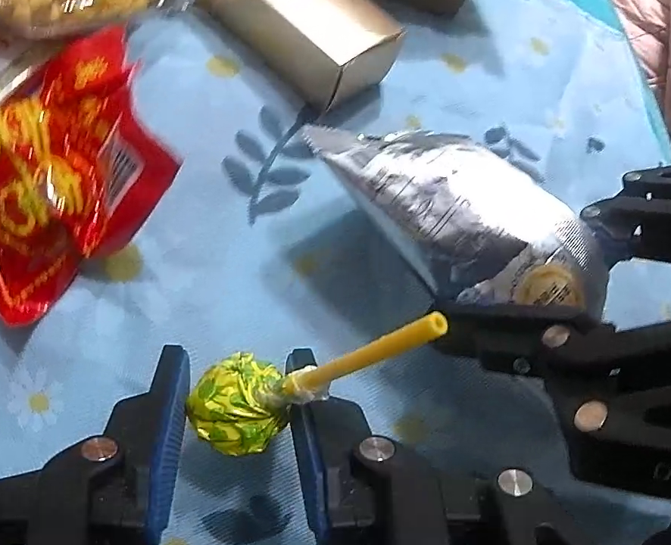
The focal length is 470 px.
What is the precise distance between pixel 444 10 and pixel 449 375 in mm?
220

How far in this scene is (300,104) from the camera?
0.662 feet

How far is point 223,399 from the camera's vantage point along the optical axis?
0.101 meters

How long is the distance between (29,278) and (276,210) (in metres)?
0.097

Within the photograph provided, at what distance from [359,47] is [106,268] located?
132 mm

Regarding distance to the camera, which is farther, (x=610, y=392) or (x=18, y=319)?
(x=18, y=319)

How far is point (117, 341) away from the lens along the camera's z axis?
14.7cm

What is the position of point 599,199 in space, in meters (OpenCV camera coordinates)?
(0.165, -0.040, 0.251)

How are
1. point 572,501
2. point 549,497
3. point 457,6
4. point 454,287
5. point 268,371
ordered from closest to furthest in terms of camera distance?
point 549,497, point 268,371, point 454,287, point 572,501, point 457,6

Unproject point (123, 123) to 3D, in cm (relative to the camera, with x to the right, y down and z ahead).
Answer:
(-6.3, -4.6, 12.5)

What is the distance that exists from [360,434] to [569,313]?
0.200ft

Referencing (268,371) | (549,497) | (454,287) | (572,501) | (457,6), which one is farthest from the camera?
(457,6)

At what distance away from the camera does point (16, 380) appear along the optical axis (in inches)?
5.09

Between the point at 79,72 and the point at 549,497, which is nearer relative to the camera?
the point at 549,497

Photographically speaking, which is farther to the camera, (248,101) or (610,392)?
(248,101)

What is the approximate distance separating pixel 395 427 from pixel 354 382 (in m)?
0.023

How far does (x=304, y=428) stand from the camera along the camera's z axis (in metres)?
0.091

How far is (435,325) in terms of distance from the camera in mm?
84

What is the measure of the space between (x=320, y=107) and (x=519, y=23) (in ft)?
0.665

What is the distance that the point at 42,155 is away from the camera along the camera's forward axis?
12.9 cm

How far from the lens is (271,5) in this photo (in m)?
0.171

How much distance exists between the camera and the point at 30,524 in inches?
2.05

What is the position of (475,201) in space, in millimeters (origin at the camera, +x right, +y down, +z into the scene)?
(41, -20, 130)
